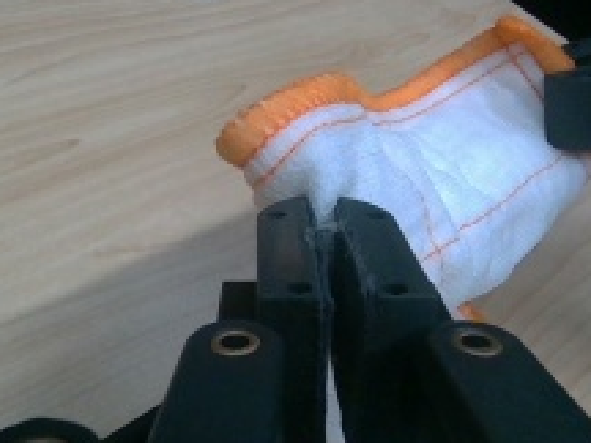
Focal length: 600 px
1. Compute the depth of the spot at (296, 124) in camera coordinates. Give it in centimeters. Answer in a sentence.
In camera coordinates, the spot at (296, 124) has a depth of 10.0cm.
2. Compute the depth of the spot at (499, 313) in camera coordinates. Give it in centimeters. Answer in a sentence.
In camera coordinates, the spot at (499, 313) has a depth of 26.2cm.
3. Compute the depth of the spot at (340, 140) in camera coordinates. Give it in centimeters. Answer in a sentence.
In camera coordinates, the spot at (340, 140) has a depth of 10.7cm.
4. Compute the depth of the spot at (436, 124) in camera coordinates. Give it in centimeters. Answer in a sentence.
In camera coordinates, the spot at (436, 124) has a depth of 15.7cm.
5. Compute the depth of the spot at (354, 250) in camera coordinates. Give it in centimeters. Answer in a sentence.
In camera coordinates, the spot at (354, 250) has a depth of 8.9cm.
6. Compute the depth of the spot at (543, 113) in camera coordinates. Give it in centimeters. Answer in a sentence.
In camera coordinates, the spot at (543, 113) has a depth of 17.4cm.
